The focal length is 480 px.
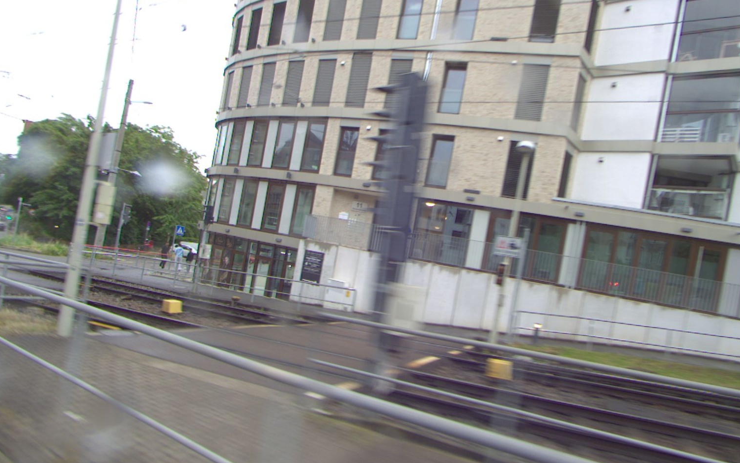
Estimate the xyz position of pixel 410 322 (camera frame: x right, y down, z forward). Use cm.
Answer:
(40, 87, 477)

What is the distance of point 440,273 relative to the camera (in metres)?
16.5

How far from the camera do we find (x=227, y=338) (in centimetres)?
886

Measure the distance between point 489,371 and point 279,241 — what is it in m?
14.5

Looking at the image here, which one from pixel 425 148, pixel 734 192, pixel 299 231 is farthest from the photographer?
pixel 299 231

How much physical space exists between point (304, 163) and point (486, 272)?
31.2 feet

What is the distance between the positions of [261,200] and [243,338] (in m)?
15.2

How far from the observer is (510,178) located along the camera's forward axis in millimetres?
18456

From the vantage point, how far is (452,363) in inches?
379

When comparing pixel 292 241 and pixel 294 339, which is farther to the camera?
pixel 292 241

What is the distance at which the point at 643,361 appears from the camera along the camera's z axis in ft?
38.6

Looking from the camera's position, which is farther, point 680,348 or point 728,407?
point 680,348

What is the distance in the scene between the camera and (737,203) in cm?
1751

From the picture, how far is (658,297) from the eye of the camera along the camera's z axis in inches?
569

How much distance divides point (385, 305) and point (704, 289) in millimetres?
13452

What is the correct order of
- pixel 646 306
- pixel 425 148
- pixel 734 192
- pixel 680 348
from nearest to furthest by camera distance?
1. pixel 425 148
2. pixel 680 348
3. pixel 646 306
4. pixel 734 192

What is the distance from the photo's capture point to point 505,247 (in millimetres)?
12591

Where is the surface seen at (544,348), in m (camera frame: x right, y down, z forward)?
(4.71, 3.03, 12.68)

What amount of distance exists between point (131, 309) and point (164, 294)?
517 cm

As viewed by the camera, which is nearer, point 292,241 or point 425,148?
point 425,148

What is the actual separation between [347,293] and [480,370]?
8.97 metres

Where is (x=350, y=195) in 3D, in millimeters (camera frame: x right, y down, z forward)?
(-853, -1505, 21571)

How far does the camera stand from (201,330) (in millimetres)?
9907
